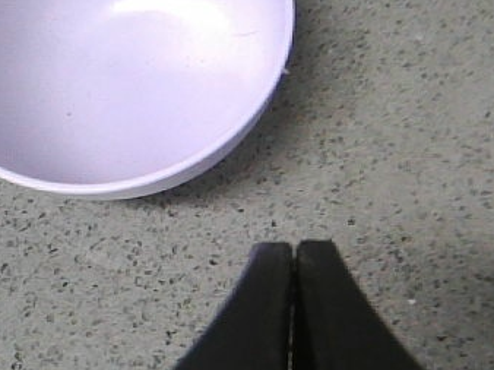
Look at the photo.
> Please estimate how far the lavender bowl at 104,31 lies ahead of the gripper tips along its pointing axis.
The lavender bowl at 104,31 is 203 millimetres ahead.
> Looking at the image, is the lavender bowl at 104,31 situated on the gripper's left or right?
That's left.
